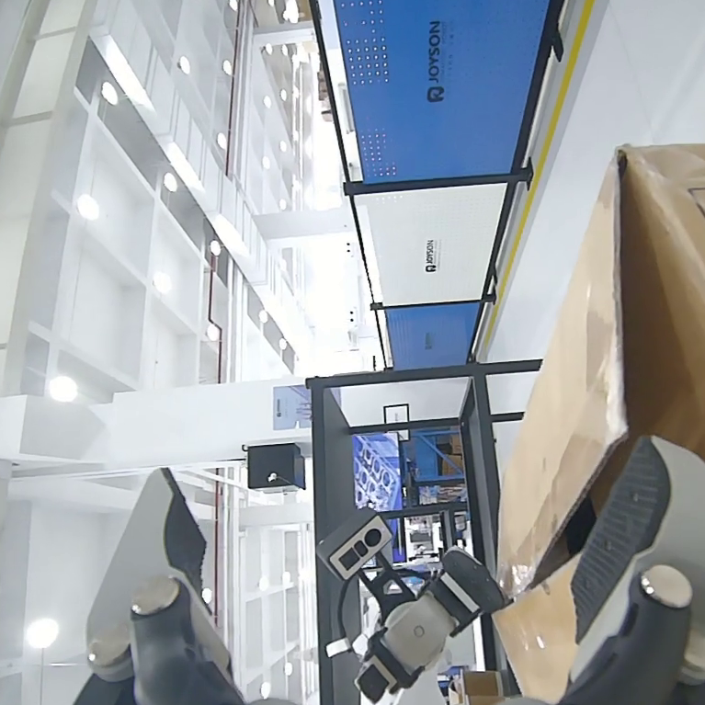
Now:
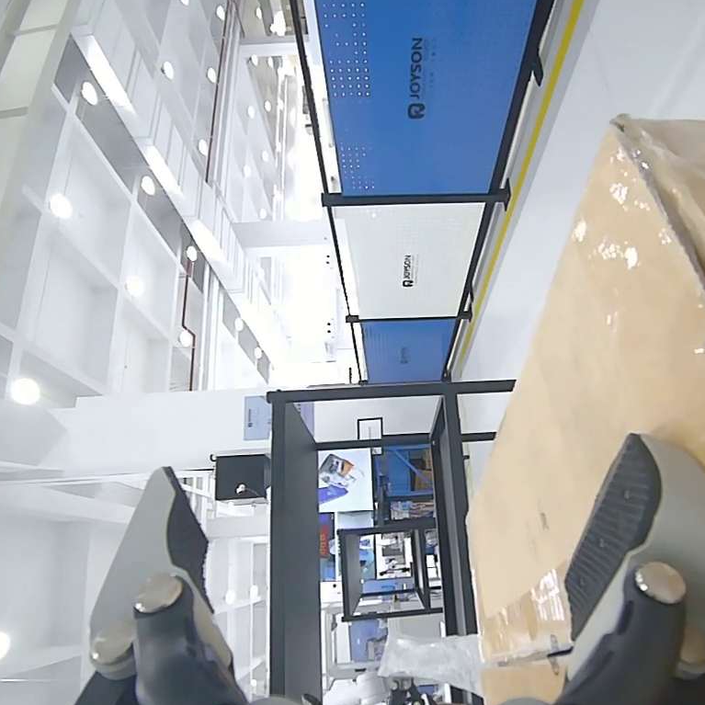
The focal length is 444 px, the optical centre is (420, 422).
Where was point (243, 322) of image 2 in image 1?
[267, 314]
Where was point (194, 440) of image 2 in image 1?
[225, 431]
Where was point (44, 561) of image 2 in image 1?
[90, 547]
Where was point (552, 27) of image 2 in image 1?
[571, 3]
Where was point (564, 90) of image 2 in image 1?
[585, 66]
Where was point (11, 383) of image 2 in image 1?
[49, 381]
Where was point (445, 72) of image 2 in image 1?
[460, 54]
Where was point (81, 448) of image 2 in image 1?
[120, 439]
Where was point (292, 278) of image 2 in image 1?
[313, 268]
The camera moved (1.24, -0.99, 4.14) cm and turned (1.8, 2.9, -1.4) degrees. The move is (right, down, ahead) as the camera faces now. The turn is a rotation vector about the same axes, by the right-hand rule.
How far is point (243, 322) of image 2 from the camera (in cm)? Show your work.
Same point in image 1: (267, 314)
Lens distortion: small
Corrected for the turn = (267, 314) rotated by (-1.8, -2.9, 1.4) degrees = (245, 323)
Shift in x = 245 − 243 = 2 px, too small to triangulate
Depth by eye ≈ 582.9 cm
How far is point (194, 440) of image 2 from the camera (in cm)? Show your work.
Same point in image 1: (225, 431)
Lens distortion: small
Corrected for the turn = (225, 431) rotated by (-1.8, -2.9, 1.4) degrees = (197, 440)
Shift in x = 197 − 194 = 3 px, too small to triangulate
Depth by eye ≈ 353.7 cm
